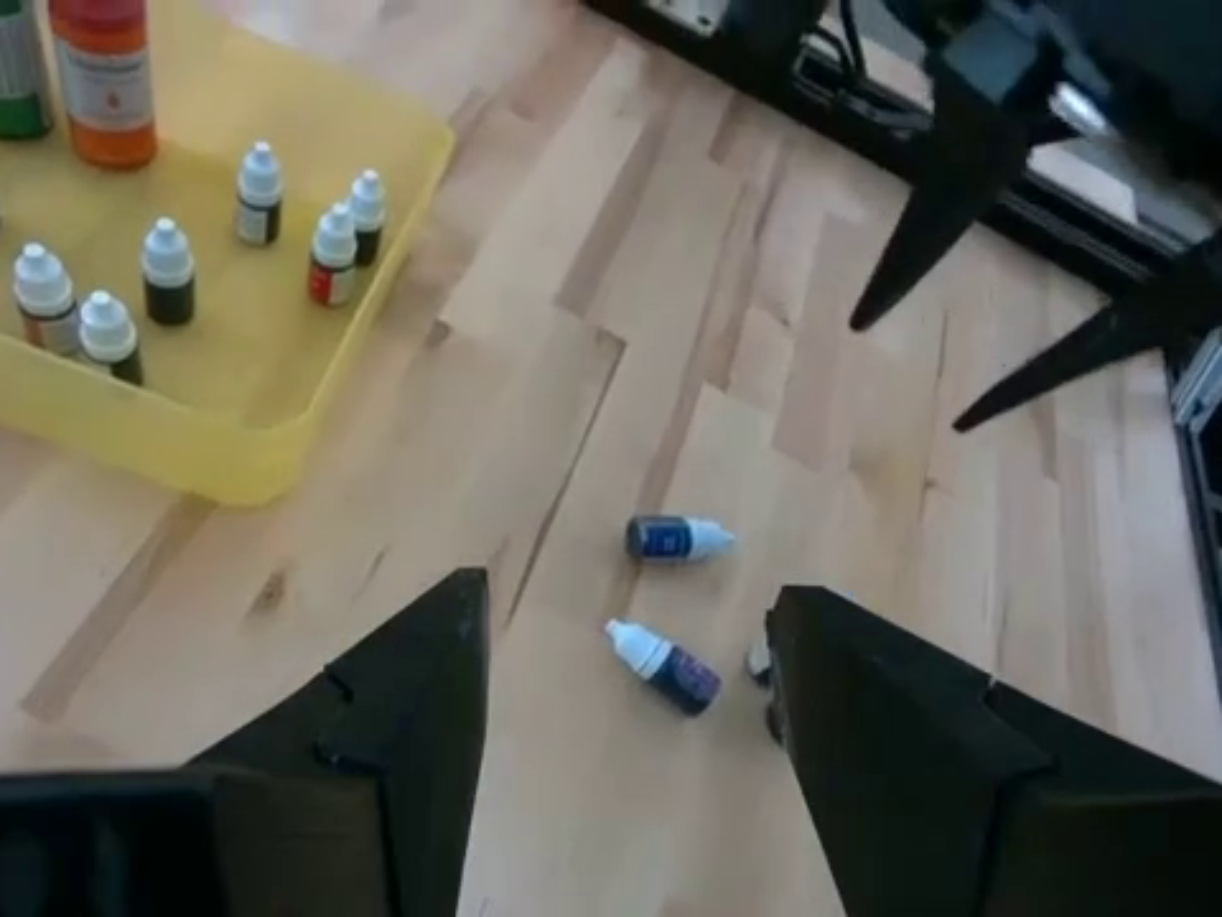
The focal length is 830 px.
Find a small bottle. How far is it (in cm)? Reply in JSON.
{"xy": [663, 663], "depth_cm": 31.7}
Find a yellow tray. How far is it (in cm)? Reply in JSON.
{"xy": [215, 429], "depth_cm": 25.8}
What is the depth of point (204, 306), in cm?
34.9
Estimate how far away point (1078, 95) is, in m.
0.212
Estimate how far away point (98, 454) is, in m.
0.299
